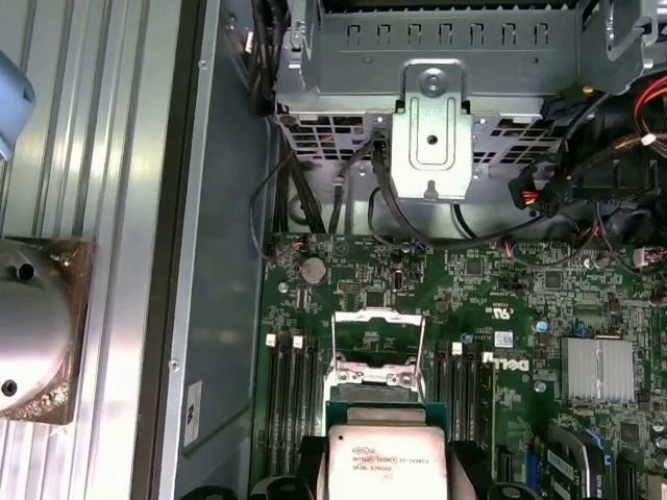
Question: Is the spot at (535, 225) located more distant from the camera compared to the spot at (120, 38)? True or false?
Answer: false

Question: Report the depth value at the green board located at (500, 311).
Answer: 30.8cm

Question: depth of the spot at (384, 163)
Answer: 25.9cm

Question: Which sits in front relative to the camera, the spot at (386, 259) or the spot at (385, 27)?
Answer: the spot at (385, 27)

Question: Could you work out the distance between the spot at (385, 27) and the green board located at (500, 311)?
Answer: 21.4cm

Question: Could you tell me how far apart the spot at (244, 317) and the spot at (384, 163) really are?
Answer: 14.4cm

